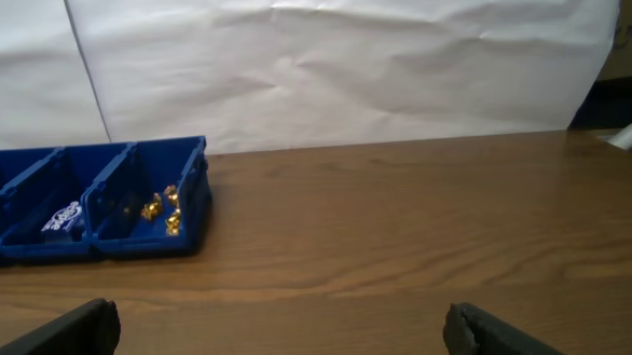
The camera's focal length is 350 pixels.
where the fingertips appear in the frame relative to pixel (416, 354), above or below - Above.
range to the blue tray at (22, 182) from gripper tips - 41 cm.
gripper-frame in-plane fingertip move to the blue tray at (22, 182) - Left 29 cm; down 10 cm.
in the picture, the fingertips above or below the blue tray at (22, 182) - Below.
